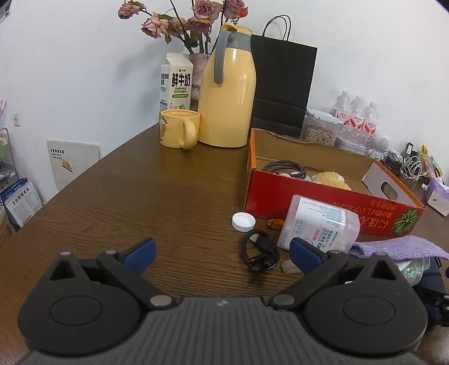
1. Looking at this photo, is the cardboard box @ [387, 208] or the yellow mug @ [178, 124] farther from where the picture was taken?
A: the cardboard box
B: the yellow mug
B: the yellow mug
2. Looking at this photo, is the milk carton @ [176, 70] or the white cap @ [244, 222] farther from where the picture was taken?
A: the white cap
B: the milk carton
B: the milk carton
3. How wide is the white cap @ [244, 222], for grasping purposes?
A: 5.1 cm
B: 3.1 cm
B: 3.1 cm
4. how far between the milk carton @ [176, 70] and the yellow mug @ [178, 124]
A: 34.0 cm
B: 19.4 cm
C: 104.3 cm
D: 59.5 cm
B: 19.4 cm
